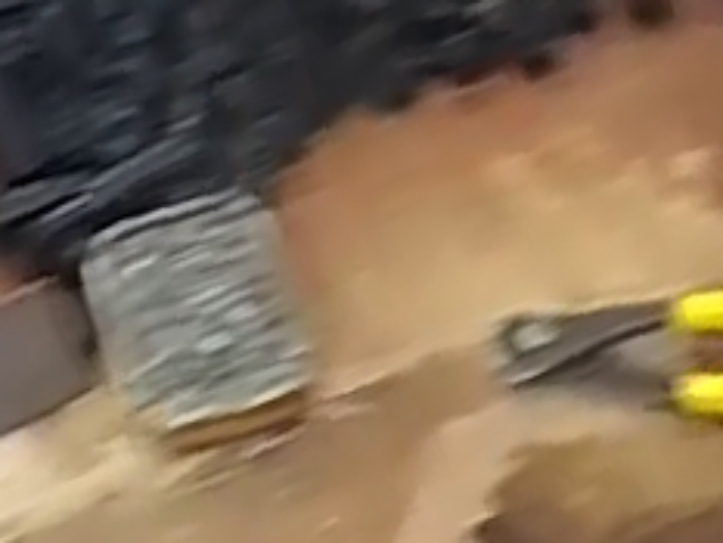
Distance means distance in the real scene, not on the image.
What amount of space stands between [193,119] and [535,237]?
0.125 metres

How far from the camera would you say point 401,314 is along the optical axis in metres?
0.572

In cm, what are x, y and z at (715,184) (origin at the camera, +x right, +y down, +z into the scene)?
(12.0, -3.0, 59.9)

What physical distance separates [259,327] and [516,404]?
3.37 inches

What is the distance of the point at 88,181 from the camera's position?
59.2 centimetres

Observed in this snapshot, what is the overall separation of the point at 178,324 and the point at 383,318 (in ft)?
0.220

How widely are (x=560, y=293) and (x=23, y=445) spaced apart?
0.179 metres

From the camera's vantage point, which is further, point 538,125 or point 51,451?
point 538,125

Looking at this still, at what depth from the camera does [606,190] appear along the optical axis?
0.592m

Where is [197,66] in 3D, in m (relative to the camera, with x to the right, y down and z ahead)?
(-0.059, -0.073, 0.620)

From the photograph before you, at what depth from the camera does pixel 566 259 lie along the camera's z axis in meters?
0.574

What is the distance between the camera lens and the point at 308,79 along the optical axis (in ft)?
2.092

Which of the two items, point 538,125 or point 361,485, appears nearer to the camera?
point 361,485

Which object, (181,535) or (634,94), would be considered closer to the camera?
(181,535)

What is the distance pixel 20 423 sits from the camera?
553 mm

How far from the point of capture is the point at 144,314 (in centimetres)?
56.6

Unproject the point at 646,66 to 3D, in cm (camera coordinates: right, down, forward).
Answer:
(10.2, -7.3, 62.5)

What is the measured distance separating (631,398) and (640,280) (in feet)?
0.153

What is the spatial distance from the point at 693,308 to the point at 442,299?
0.081 m

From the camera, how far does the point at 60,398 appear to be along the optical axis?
556 mm

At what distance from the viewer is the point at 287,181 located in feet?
2.019
